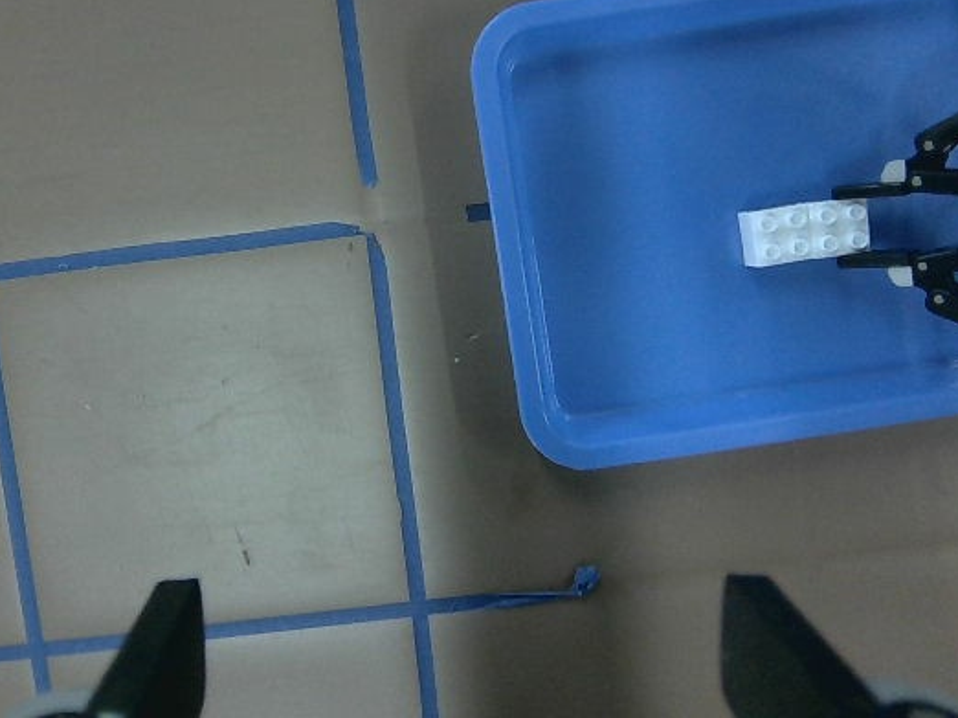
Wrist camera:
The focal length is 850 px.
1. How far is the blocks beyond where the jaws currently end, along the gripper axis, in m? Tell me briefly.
About 0.330 meters, forward only.
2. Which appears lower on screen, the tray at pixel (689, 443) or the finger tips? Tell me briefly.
In the photo, the finger tips appear lower than the tray at pixel (689, 443).
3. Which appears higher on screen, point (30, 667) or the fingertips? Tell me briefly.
In the image, the fingertips appear higher than point (30, 667).
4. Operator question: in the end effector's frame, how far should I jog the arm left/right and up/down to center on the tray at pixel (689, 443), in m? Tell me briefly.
It's 0.152 meters right and 0.070 meters down.
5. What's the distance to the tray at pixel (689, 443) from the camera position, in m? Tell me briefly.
Depth: 0.485 meters.
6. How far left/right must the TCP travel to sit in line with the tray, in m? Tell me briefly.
Approximately 0.152 meters right.
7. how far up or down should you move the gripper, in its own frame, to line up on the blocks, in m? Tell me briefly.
I'd say 0.051 meters up.
